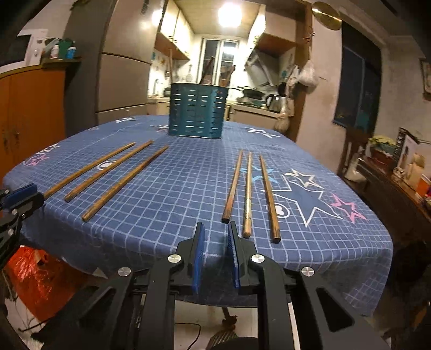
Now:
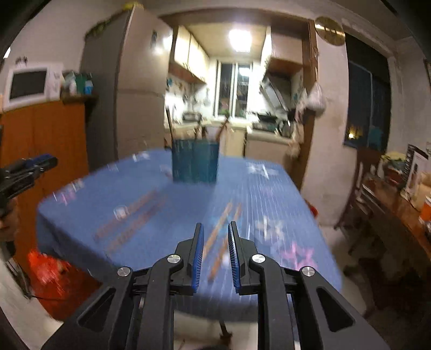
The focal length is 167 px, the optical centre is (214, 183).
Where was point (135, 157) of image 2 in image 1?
[119, 120]
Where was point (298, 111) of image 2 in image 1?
[289, 85]
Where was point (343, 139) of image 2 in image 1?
[333, 118]
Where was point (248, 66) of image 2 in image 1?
[234, 44]
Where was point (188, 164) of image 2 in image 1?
[190, 114]
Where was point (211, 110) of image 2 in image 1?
hidden
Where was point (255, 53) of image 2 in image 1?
[243, 31]
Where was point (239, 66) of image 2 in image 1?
[224, 44]
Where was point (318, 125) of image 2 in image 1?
[309, 101]
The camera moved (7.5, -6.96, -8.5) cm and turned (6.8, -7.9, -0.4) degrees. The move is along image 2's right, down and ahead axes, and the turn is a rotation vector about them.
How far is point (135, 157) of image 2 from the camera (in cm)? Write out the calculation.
In image 1: (119, 120)
Lens distortion: too large to triangulate
Depth ≈ 79.3 cm
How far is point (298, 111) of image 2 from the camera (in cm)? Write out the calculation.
In image 1: (289, 85)
Lens distortion: too large to triangulate
Depth ≈ 127.4 cm
